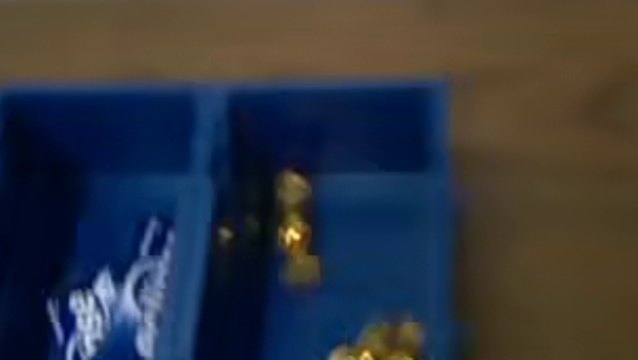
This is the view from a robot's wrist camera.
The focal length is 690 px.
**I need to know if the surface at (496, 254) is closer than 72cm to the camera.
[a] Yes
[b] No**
[a]

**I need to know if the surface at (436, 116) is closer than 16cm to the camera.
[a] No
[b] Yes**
[a]

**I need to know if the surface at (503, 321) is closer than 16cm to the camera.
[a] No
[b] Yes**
[a]

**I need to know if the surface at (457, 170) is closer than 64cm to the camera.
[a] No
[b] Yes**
[b]

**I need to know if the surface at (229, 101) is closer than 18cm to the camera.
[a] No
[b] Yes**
[a]

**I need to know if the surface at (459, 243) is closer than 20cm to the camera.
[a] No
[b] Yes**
[a]

